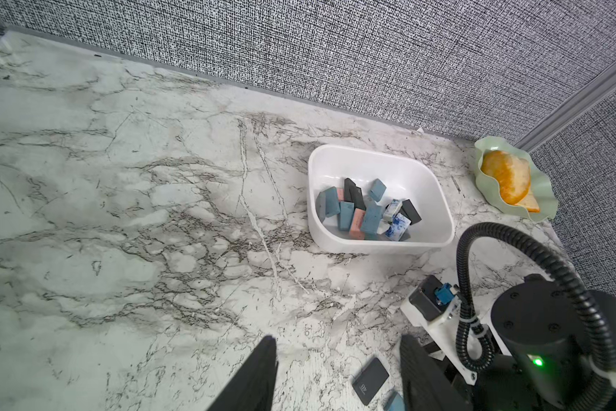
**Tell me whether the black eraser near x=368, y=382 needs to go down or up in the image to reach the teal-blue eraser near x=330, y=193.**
Up

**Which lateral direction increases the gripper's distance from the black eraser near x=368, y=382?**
Left

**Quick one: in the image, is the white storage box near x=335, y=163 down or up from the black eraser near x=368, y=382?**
Up

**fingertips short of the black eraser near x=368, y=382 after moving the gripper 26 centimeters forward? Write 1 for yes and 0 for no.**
0

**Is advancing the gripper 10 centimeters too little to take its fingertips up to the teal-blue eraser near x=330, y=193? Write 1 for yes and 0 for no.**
1

